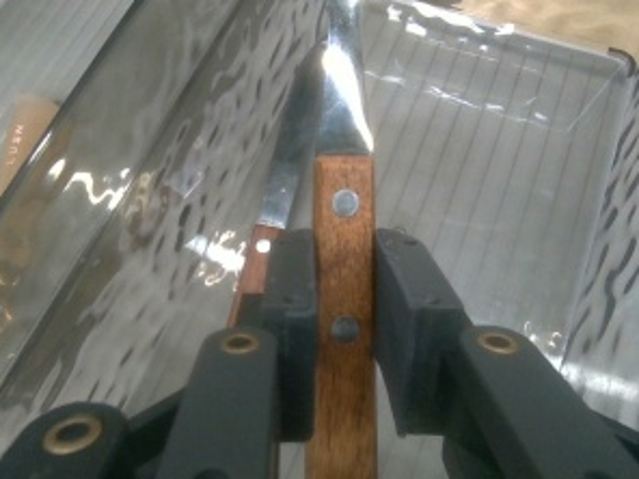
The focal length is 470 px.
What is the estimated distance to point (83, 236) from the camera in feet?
0.56

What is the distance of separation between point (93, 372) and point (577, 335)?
17.3 cm

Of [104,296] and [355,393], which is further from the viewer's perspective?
[104,296]

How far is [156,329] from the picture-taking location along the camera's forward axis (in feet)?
0.61

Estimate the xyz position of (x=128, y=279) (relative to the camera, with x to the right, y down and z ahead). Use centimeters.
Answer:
(-6.3, 1.3, 15.2)

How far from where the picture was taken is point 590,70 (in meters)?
0.23

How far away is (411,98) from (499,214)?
70 mm

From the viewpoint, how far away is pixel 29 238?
147 mm

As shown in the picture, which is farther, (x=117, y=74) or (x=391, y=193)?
(x=391, y=193)

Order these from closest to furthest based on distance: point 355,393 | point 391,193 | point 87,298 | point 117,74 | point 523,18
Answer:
1. point 355,393
2. point 87,298
3. point 117,74
4. point 391,193
5. point 523,18

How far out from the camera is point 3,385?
11.5 cm

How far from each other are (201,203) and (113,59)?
0.06 metres

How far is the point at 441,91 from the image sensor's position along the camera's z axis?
0.23 meters

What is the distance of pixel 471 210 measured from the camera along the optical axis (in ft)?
0.68

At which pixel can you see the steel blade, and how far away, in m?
(335, 96), 0.092 m

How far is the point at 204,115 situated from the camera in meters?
0.16

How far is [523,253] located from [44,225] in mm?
183

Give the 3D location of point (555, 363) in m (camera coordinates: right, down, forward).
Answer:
(0.091, 0.048, 0.184)
